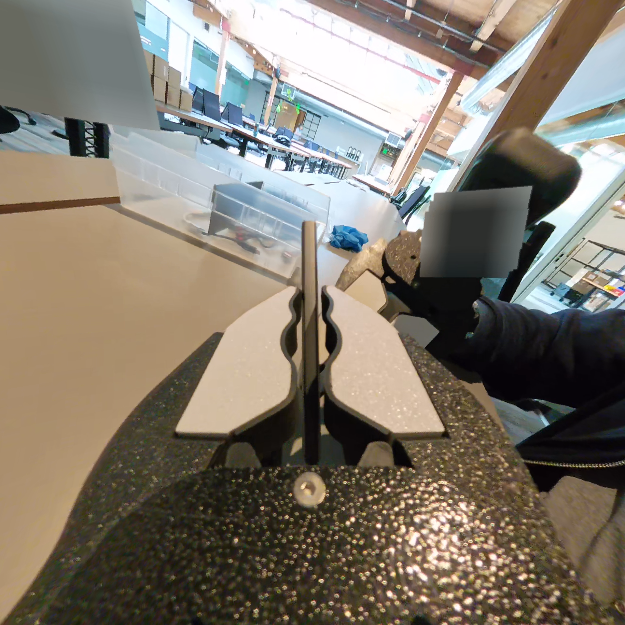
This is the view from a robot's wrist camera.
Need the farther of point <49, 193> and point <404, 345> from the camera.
point <49, 193>
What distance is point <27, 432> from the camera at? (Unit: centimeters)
roughly 13.6 centimeters
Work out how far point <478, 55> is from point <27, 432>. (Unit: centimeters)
roughly 685.5 centimeters
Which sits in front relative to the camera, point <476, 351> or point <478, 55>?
point <476, 351>
